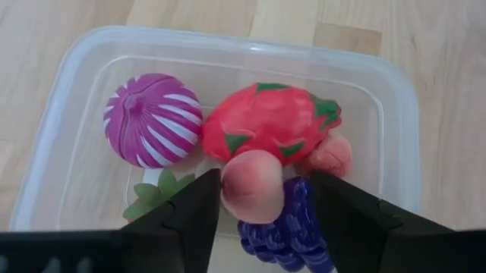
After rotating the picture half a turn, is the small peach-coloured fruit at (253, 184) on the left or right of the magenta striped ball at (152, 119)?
Left
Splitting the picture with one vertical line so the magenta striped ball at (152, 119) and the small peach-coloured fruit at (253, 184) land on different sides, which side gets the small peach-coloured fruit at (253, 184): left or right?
Right
